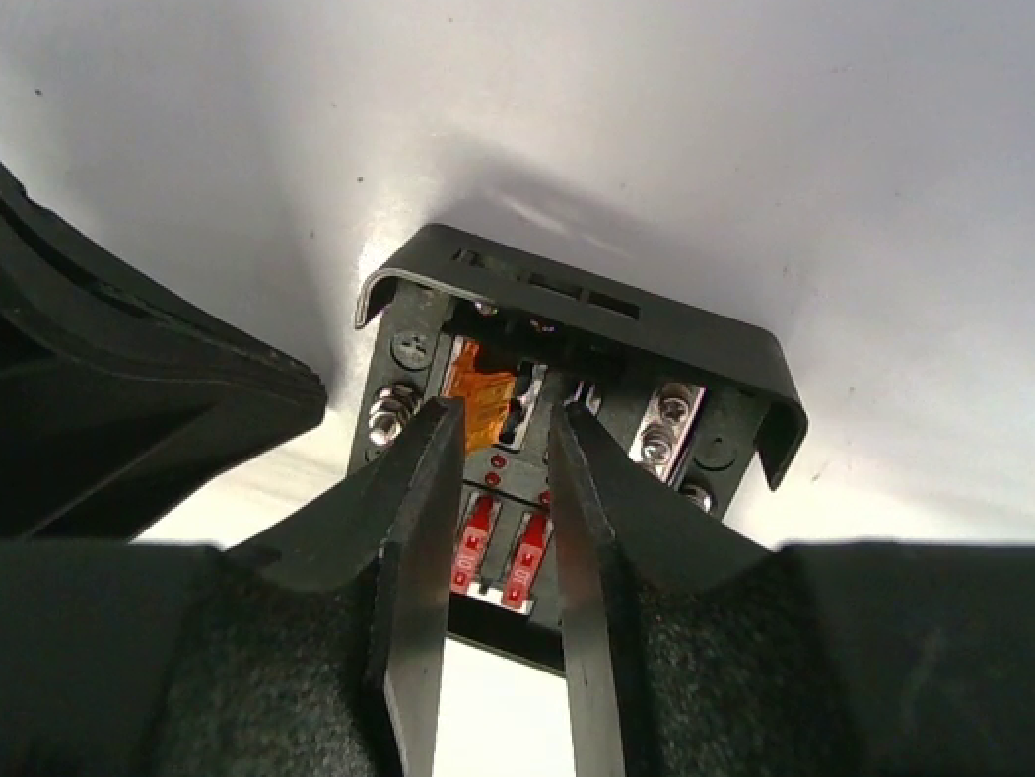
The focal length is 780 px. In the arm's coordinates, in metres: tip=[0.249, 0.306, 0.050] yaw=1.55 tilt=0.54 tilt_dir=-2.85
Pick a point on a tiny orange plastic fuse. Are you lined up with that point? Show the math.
Tiny orange plastic fuse: at (485, 395)
Spot straight below the gripper: (501, 393)
Gap right in the image ≈ -0.003 m
Gap up in the image ≈ -0.001 m
Image right, in the arm's axes = (cos(yaw), sin(yaw)) = (cos(1.55), sin(1.55)) = (0.021, 1.000)
Image up, in the arm's axes = (-sin(yaw), cos(yaw)) = (-1.000, 0.021)
Move = gap right * image right + gap up * image up = -0.003 * (0.021, 1.000) + (-0.001) * (-1.000, 0.021) = (0.001, -0.003) m
New position = tip + move = (0.249, 0.306) + (0.001, -0.003) = (0.250, 0.303) m
Length of the move = sqrt(0.001^2 + (-0.003)^2) = 0.003 m
Lined up (within 0.02 m)? 0.003 < 0.02, so yes
